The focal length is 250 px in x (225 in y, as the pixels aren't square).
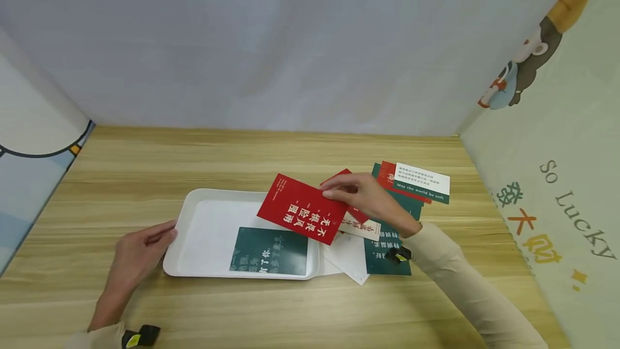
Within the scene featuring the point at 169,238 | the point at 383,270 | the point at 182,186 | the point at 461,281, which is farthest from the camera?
the point at 182,186

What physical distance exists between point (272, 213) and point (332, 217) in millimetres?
108

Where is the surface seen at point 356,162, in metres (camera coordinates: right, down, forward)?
(0.112, -0.039, 0.660)

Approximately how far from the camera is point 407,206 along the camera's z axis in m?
0.589

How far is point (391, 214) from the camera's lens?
374 millimetres

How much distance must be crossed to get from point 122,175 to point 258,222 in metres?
0.331

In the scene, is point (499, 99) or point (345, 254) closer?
point (345, 254)

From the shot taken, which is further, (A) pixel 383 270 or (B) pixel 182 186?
(B) pixel 182 186

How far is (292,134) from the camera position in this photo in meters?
0.689

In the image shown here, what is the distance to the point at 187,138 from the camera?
2.077 feet

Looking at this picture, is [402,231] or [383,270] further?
[383,270]

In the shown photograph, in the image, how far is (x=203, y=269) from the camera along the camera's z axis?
17.81 inches

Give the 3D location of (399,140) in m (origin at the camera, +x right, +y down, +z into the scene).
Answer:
(0.249, -0.112, 0.724)

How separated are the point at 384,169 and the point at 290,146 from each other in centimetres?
25.9

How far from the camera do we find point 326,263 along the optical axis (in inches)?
19.28

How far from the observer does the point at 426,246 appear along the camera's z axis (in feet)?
1.171

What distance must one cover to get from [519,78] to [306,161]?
54.4 cm

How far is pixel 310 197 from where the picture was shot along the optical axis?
0.442m

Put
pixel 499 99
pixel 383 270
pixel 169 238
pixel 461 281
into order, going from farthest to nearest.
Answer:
pixel 499 99 > pixel 383 270 > pixel 169 238 > pixel 461 281

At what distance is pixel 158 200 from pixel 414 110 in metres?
0.690

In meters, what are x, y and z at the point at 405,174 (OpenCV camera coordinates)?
(0.238, -0.003, 0.644)

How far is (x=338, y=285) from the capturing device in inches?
18.51

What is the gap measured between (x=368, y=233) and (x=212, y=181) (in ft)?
1.232
